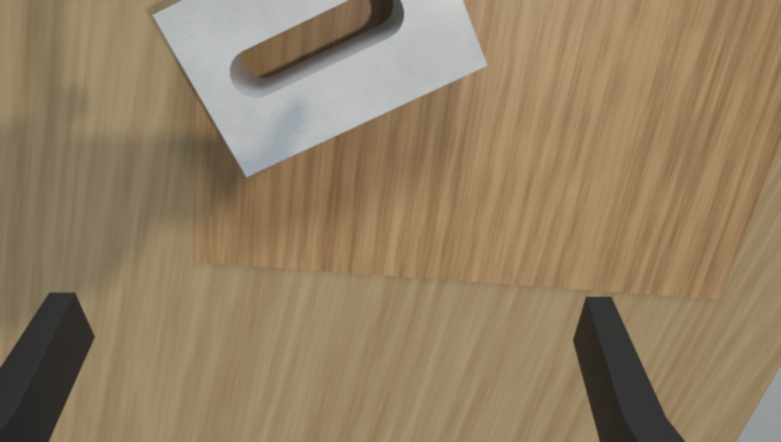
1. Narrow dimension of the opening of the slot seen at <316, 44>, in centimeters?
2.4 cm
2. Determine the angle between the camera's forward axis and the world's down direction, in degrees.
24 deg
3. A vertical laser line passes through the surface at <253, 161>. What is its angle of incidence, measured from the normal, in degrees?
0 deg
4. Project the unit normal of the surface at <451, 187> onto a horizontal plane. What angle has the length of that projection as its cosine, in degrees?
90 deg
